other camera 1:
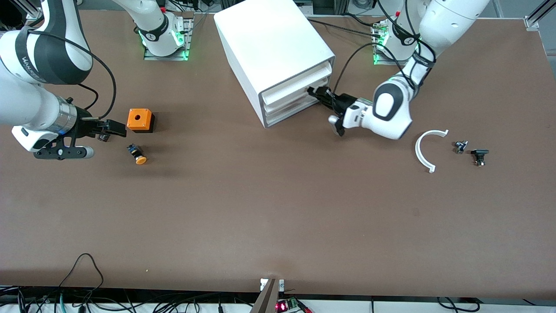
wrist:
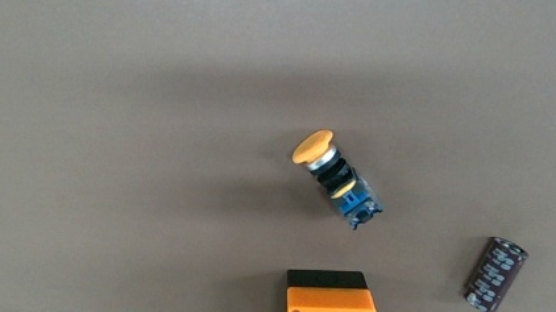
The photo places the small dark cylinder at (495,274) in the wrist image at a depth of 43.4 centimeters.
